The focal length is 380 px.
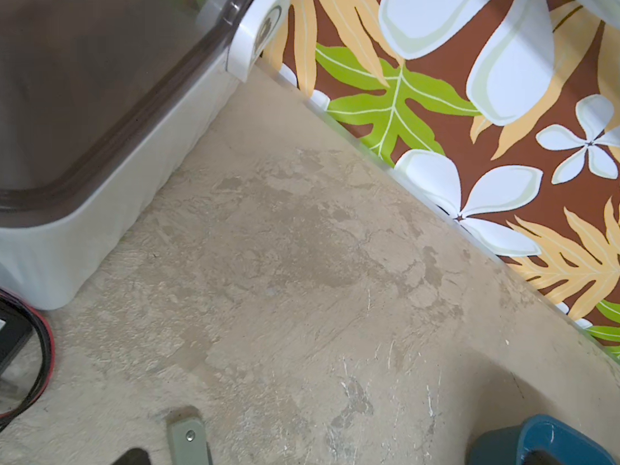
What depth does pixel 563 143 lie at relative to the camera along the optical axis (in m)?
0.392

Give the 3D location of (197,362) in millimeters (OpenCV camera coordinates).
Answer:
(-78, 87, 266)

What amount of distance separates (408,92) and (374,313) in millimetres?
234

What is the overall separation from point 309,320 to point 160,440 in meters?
0.136

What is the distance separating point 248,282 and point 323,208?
114mm

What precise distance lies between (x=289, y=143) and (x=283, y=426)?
0.253m

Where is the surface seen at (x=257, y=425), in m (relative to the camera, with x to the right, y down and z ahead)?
(-0.037, 0.131, 0.266)

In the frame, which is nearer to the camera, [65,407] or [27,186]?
[27,186]

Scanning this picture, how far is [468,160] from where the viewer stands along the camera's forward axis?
1.475ft

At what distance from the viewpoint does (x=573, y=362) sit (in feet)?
1.550

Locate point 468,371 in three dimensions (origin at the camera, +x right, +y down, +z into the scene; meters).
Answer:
(0.168, 0.138, 0.379)

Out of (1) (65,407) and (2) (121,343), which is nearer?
(1) (65,407)

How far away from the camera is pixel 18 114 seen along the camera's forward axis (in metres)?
0.109

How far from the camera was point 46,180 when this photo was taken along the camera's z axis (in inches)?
5.21

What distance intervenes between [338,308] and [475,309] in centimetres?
19.0

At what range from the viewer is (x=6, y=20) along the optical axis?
0.290ft

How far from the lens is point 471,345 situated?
1.306 ft

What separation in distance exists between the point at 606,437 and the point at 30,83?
0.630 metres

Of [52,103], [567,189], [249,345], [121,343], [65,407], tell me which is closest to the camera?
[52,103]

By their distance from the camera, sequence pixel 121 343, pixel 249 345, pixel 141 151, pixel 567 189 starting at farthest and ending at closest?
pixel 567 189 → pixel 249 345 → pixel 121 343 → pixel 141 151

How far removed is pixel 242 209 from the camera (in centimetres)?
33.8

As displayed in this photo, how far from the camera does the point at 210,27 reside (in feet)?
0.636

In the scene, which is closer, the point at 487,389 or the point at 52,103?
the point at 52,103
